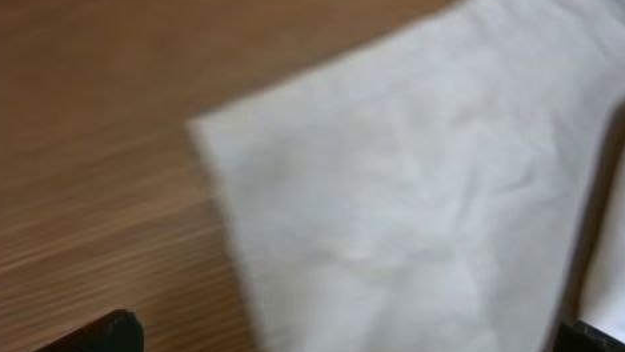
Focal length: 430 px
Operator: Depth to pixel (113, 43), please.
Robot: 10.1 in
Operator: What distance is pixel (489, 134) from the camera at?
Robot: 9.6 in
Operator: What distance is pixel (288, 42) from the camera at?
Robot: 10.1 in
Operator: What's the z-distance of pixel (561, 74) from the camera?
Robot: 9.9 in
